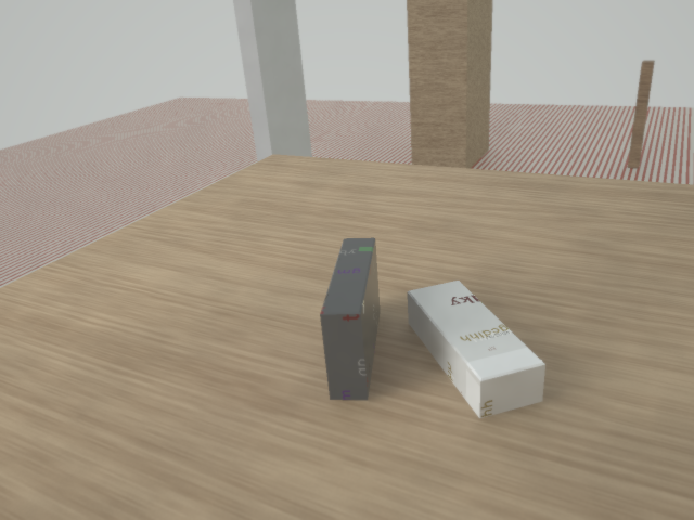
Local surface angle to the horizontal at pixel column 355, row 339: 90°
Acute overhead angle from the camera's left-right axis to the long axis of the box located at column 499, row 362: 74°
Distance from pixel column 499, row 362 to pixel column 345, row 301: 2.8 inches
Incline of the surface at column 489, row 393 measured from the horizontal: 90°
